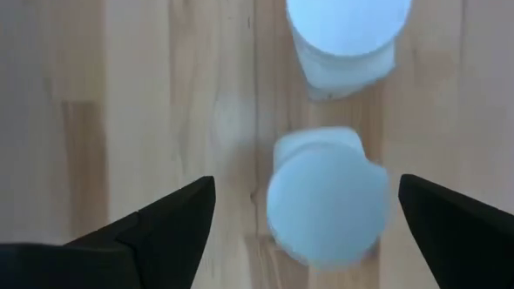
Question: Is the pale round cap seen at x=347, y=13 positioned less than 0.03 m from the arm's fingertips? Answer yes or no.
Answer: No

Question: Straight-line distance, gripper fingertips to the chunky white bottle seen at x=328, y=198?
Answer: 1.0 in

